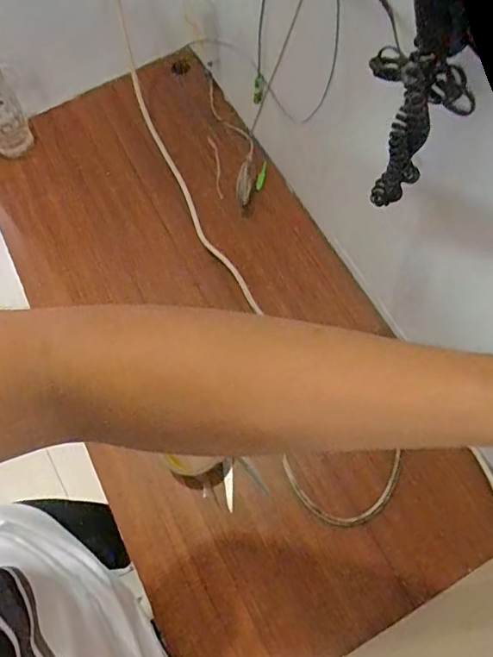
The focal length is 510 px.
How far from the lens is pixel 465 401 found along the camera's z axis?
0.709 feet

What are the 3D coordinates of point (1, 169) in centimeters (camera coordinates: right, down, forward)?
(-42.6, -27.6, 89.1)

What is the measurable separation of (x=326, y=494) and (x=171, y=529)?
0.638 feet

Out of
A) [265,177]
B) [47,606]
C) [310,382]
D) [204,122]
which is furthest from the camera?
[204,122]

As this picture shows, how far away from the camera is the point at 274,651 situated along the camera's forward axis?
575 mm

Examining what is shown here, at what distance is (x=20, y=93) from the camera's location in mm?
897

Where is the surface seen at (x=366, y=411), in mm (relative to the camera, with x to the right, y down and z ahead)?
(53, 37, 225)

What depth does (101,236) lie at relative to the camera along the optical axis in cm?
109.6

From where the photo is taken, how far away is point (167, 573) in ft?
2.023

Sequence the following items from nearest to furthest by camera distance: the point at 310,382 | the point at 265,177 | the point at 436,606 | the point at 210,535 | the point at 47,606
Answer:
the point at 310,382 → the point at 47,606 → the point at 436,606 → the point at 210,535 → the point at 265,177

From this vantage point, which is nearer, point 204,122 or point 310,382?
point 310,382

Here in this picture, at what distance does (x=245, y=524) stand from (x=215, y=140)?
0.618 metres

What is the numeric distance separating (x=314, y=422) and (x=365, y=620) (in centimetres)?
46.3

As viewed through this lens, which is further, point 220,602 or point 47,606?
point 220,602

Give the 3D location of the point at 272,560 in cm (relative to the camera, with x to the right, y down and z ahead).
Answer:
(3.1, 27.7, 61.4)

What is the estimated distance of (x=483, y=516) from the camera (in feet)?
1.922

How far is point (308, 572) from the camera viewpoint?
605mm

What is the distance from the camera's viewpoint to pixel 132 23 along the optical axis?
2.934 feet

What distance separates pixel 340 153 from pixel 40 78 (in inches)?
23.76

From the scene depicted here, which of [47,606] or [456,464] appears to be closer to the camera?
[47,606]

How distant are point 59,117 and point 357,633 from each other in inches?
35.82

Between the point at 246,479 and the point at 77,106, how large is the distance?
70.7cm

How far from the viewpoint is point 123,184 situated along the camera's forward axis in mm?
995
